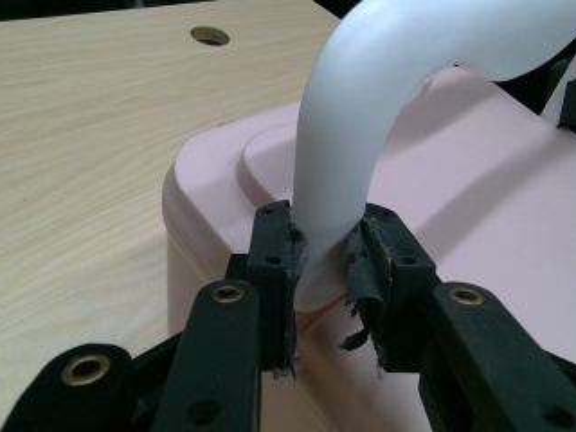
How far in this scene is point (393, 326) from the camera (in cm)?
7.7

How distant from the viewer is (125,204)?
29.6cm

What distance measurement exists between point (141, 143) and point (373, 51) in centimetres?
30.5

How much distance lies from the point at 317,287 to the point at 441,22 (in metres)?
0.06

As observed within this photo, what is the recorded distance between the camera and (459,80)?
0.713ft

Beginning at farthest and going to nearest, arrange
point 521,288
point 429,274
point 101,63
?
1. point 101,63
2. point 521,288
3. point 429,274

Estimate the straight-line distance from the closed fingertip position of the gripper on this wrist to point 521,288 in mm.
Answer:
68

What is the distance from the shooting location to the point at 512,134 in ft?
0.65

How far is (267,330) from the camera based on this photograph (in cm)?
7.9

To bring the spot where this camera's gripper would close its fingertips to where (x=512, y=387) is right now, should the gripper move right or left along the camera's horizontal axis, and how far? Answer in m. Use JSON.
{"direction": "right", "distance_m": 0.020}

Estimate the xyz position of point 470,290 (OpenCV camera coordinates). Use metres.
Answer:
(0.035, 0.014, 0.074)

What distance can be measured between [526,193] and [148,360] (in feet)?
0.56

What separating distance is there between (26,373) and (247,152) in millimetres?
187

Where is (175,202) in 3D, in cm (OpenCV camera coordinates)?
(-3.4, -0.4, 11.8)

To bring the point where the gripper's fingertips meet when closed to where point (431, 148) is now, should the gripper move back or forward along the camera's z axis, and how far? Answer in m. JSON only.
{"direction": "forward", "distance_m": 0.064}

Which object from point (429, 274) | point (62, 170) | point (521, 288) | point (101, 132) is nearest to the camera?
point (429, 274)

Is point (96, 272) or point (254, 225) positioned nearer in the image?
point (254, 225)

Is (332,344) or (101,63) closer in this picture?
(332,344)

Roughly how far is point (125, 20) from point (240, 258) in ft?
1.59

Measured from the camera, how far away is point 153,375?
0.07 metres

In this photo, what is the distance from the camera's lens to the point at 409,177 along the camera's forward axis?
0.536 feet

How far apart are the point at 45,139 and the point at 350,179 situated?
0.32 meters

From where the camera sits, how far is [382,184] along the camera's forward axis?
0.15 m

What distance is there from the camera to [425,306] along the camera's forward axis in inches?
2.95

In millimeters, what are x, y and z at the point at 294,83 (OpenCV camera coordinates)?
(8, -159, 470)

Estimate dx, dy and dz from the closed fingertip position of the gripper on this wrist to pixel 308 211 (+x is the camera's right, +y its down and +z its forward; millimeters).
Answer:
(-5, -9, -22)

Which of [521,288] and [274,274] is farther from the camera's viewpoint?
[521,288]
